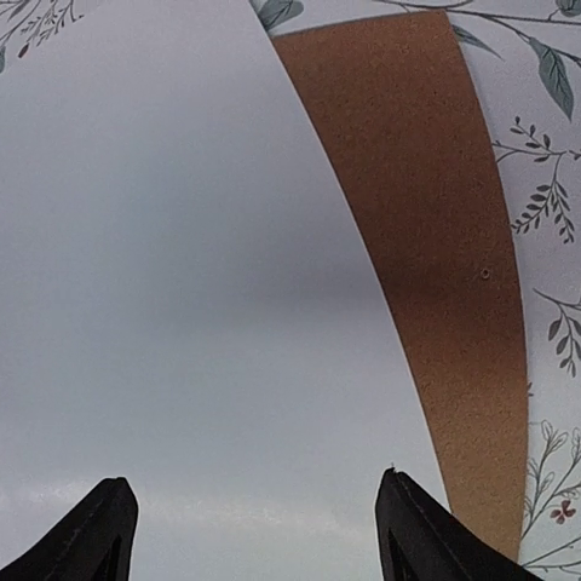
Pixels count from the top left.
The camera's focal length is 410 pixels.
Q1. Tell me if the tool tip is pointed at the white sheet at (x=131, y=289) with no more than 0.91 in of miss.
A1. No

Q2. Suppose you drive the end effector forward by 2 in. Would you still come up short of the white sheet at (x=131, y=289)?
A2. Yes

